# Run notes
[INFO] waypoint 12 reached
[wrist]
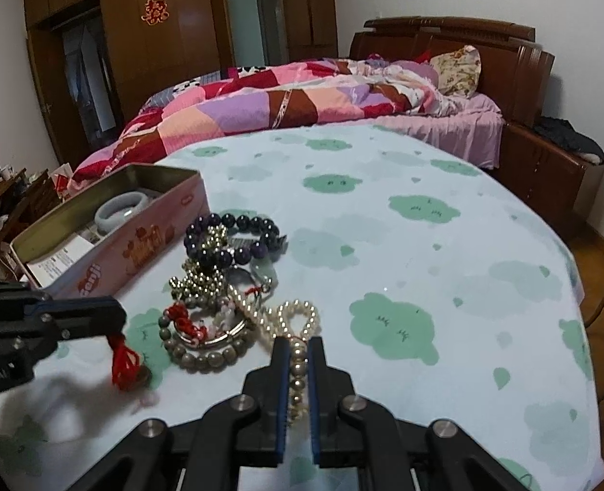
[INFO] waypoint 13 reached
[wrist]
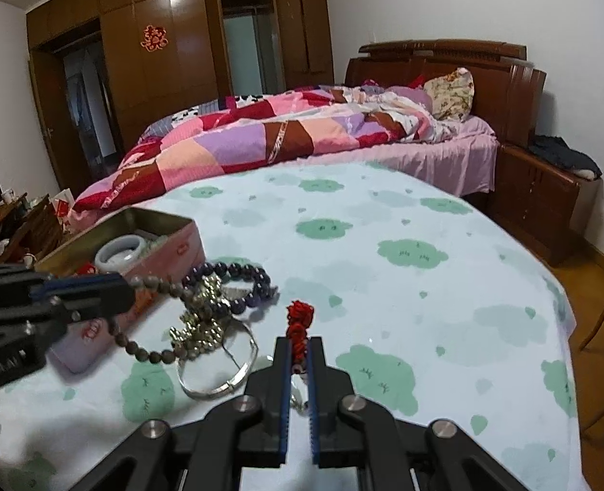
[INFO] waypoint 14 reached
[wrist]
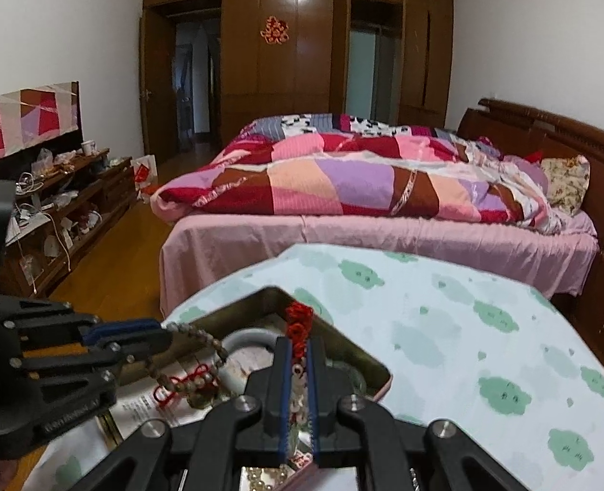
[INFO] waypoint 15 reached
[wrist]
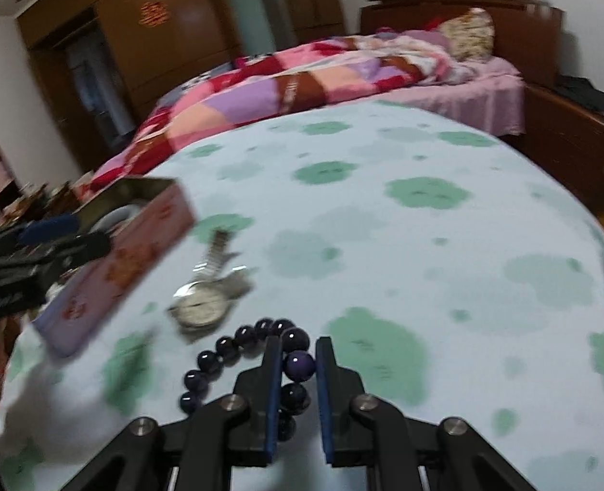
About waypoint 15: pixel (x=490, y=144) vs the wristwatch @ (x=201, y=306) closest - the wristwatch @ (x=201, y=306)
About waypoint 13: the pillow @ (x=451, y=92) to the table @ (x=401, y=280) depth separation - 45.4 inches
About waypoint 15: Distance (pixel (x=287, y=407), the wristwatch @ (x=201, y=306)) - 4.1 inches
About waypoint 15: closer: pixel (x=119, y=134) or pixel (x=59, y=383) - pixel (x=59, y=383)
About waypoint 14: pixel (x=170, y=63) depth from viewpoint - 120.9 inches
